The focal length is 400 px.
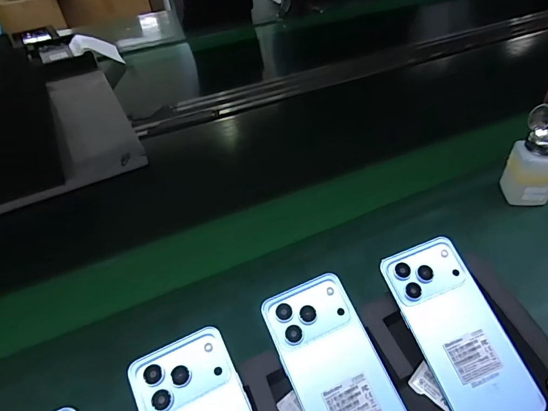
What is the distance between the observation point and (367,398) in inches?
12.62

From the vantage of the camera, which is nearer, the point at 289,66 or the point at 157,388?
the point at 157,388

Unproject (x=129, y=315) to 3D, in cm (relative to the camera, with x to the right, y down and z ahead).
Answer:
(-15.9, 12.1, 45.5)

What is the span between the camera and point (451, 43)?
3.079ft

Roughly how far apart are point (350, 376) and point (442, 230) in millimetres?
277

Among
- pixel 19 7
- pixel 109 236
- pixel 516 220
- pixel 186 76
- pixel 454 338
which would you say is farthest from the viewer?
pixel 186 76

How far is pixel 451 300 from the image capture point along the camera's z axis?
1.161 feet

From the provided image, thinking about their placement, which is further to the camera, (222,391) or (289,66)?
(289,66)

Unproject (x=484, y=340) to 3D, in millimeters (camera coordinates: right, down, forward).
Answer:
(182, 117, 335)

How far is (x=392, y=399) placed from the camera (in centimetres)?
32.0

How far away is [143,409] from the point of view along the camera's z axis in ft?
1.02

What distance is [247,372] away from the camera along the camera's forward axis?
339 mm

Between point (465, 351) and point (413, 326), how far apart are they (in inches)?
1.82

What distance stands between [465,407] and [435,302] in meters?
0.09

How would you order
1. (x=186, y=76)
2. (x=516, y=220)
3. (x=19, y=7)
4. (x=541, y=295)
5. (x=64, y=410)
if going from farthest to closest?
(x=186, y=76) > (x=19, y=7) > (x=516, y=220) > (x=541, y=295) > (x=64, y=410)

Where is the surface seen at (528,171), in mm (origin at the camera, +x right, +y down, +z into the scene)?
(326, -44, 491)

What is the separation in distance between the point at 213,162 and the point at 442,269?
1.864 ft

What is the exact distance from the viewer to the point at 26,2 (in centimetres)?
165.2

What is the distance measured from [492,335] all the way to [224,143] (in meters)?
0.62

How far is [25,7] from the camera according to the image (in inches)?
65.18

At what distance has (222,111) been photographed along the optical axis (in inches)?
32.67

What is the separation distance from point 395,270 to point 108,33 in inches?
83.73
